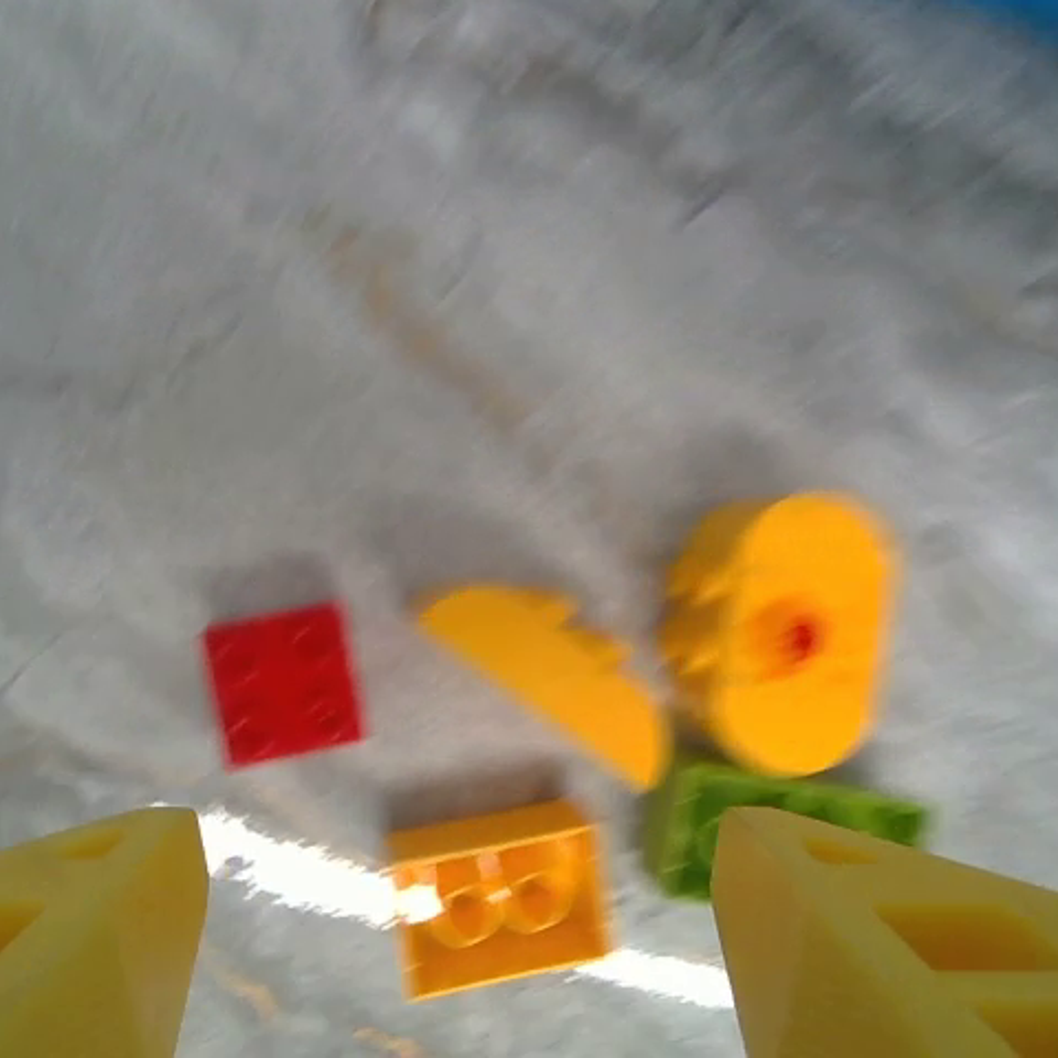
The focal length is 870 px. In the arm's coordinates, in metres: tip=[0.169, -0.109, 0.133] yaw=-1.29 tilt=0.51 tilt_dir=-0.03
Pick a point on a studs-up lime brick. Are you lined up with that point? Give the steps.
Studs-up lime brick: at (697, 792)
Where the gripper would land: (375, 692)
Error right in the image ~ 0.073 m
Error up in the image ~ -0.022 m
Image right, in the arm's axes = (cos(yaw), sin(yaw)) = (cos(-1.29), sin(-1.29)) = (0.277, -0.961)
Image up, in the arm's axes = (-sin(yaw), cos(yaw)) = (0.961, 0.277)
Move = error right * image right + error up * image up = 0.073 * (0.277, -0.961) + (-0.022) * (0.961, 0.277) = (-0.001, -0.076) m
Target = tip + move = (0.169, -0.109) + (-0.001, -0.076) = (0.168, -0.185) m
Length of the move = sqrt((-0.001)**2 + (-0.076)**2) = 0.076 m
Lined up (within 0.02 m)? 0.076 >= 0.02, so no
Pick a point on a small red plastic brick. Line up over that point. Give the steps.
Small red plastic brick: at (283, 677)
Where the gripper would land: (375, 692)
Error right in the image ~ -0.022 m
Error up in the image ~ 0.006 m
Image right, in the arm's axes = (cos(yaw), sin(yaw)) = (cos(-1.29), sin(-1.29)) = (0.277, -0.961)
Image up, in the arm's axes = (-sin(yaw), cos(yaw)) = (0.961, 0.277)
Move = error right * image right + error up * image up = -0.022 * (0.277, -0.961) + 0.006 * (0.961, 0.277) = (0.000, 0.023) m
Target = tip + move = (0.169, -0.109) + (0.000, 0.023) = (0.169, -0.086) m
Length of the move = sqrt(0.000**2 + 0.023**2) = 0.023 m
Lined up to begin with (within 0.02 m)? 0.023 >= 0.02, so no
